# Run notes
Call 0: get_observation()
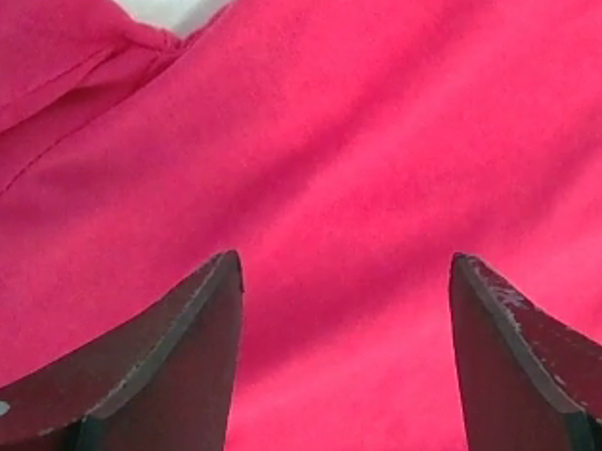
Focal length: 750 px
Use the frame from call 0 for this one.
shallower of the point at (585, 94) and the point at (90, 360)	point at (90, 360)
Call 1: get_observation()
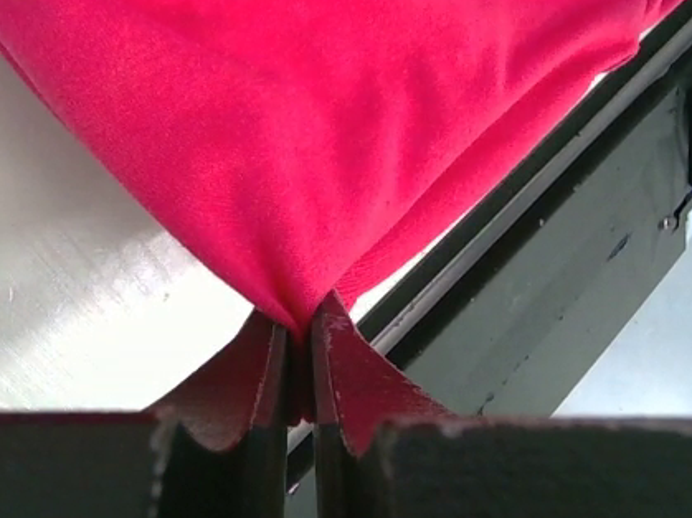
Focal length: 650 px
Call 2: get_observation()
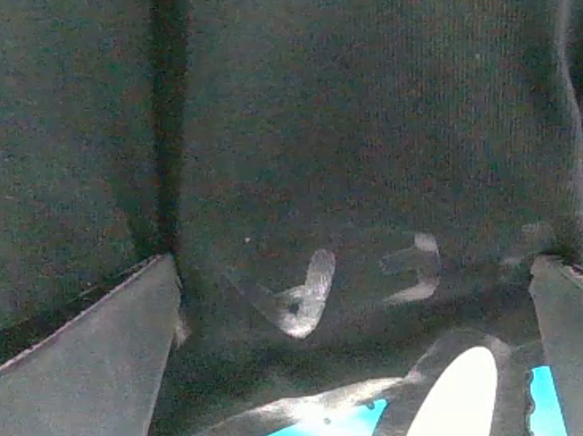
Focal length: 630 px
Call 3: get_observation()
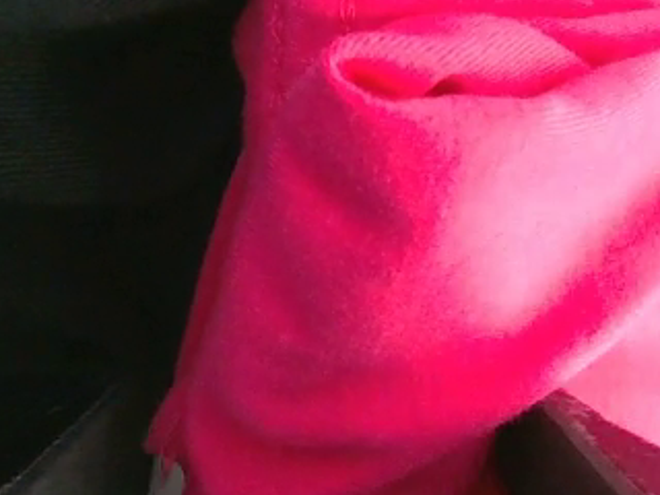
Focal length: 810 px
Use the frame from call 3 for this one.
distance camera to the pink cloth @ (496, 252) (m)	0.104
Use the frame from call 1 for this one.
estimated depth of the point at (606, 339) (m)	0.378
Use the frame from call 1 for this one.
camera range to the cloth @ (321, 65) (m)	0.146
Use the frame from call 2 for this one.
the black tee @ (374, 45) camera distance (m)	0.120
